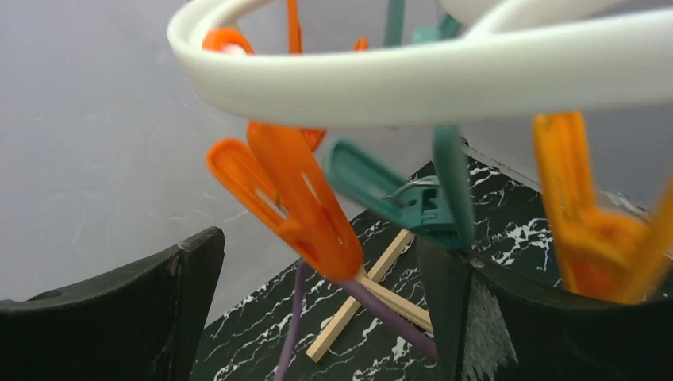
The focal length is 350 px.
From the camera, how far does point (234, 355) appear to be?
1.885ft

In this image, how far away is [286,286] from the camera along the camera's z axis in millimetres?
636

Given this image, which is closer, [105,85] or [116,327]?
[116,327]

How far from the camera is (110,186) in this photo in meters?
0.473

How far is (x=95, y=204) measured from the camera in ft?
1.557

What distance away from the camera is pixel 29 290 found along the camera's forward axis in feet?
1.596

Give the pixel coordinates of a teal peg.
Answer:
(397, 190)

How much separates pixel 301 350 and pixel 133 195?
1.129 feet

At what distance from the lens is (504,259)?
0.529 meters

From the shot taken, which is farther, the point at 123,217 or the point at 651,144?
the point at 123,217

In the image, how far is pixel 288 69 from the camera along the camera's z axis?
7.1cm

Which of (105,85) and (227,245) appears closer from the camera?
(105,85)

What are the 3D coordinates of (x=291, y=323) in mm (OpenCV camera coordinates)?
(-75, 213, 564)

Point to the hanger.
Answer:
[413,79]

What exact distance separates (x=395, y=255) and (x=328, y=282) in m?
0.127

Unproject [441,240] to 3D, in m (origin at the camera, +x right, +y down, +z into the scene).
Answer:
(0.037, 0.016, 0.120)

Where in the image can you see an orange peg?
[305,206]

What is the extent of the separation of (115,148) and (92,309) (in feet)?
1.523

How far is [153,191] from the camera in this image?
1.658 feet

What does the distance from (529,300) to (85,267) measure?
2.010ft
